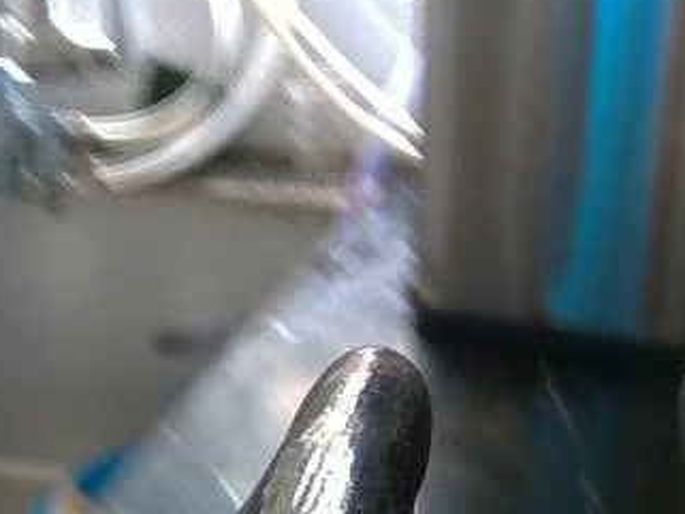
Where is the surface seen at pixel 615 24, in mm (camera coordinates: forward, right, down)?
(252, 82, -71)

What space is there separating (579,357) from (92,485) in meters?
0.35

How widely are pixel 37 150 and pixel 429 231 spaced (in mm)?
170

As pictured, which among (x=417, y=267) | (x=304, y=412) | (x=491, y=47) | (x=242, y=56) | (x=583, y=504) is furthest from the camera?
(x=242, y=56)

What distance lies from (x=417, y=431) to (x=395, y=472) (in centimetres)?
1.3

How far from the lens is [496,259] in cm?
29.4

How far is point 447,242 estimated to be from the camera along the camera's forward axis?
305 millimetres

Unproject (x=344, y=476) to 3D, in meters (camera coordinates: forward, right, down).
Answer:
(0.070, 0.000, 0.018)

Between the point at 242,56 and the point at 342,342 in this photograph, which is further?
the point at 242,56

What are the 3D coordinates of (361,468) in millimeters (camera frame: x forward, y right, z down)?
(71, 2, 18)

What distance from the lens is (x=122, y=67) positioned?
0.54 m

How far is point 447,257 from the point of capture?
1.005 ft

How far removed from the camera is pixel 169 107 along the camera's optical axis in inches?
21.63

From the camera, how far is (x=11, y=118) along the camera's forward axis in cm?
36.8

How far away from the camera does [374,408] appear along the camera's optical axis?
8.2 centimetres

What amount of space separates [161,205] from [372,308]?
0.23 meters

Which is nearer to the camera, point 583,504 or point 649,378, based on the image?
point 583,504

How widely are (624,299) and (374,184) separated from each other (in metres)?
0.23

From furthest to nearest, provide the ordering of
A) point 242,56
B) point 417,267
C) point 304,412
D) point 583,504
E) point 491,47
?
point 242,56
point 417,267
point 491,47
point 583,504
point 304,412

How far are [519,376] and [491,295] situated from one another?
1.32 inches

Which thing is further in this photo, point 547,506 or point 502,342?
point 502,342

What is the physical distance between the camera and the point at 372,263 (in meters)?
0.39

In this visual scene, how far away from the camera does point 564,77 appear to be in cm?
26.3
